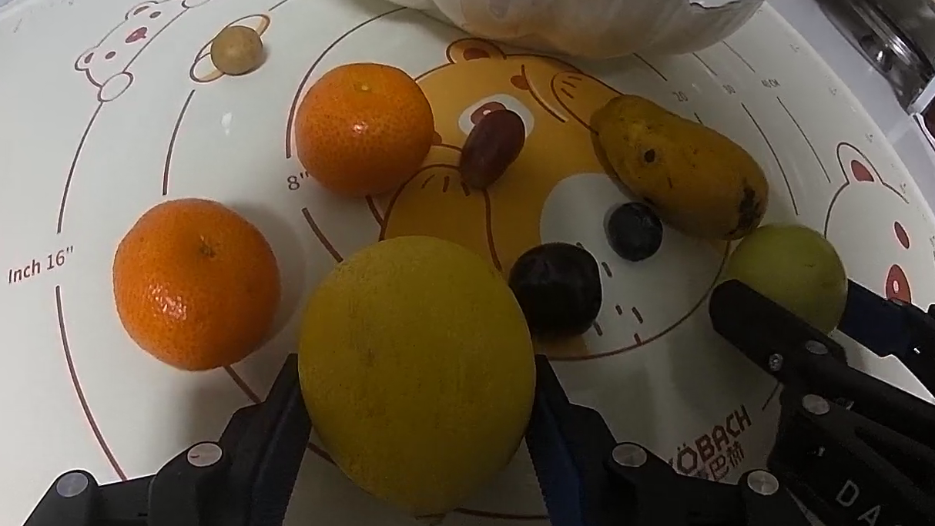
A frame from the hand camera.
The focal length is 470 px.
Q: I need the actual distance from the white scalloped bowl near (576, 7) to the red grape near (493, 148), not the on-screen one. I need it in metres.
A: approx 0.062 m
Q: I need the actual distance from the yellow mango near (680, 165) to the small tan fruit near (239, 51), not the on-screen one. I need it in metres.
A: approx 0.179 m
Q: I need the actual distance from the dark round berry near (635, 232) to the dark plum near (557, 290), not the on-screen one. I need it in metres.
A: approx 0.046 m
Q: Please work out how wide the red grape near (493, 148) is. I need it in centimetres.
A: Best guess: 1.9 cm.
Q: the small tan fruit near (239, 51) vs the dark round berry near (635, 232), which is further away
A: The small tan fruit sits farther back.
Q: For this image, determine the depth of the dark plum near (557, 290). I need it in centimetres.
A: I'd say 13.1 cm.
